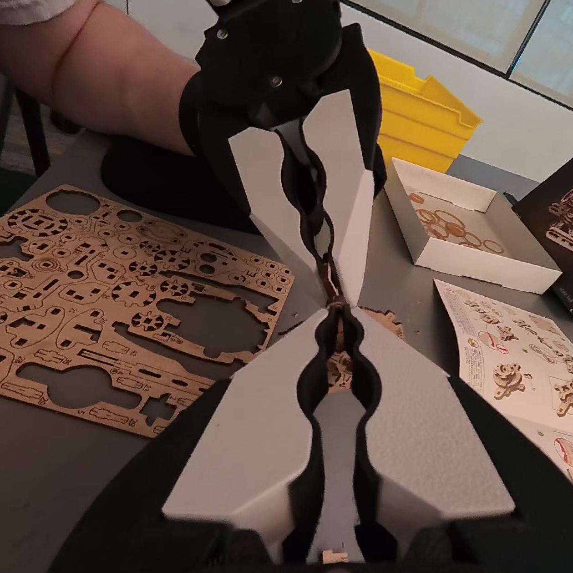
Which has more distance from the camera: point (x=258, y=231) or point (x=369, y=201)? Point (x=258, y=231)
What's the depth to point (x=509, y=123)? 2.813 m
what's the gap in depth from point (x=231, y=400) to point (x=378, y=527) 0.070 m
What distance separates point (x=106, y=438) from the camera? 0.173 m
please estimate depth for point (x=423, y=493) 0.059 m
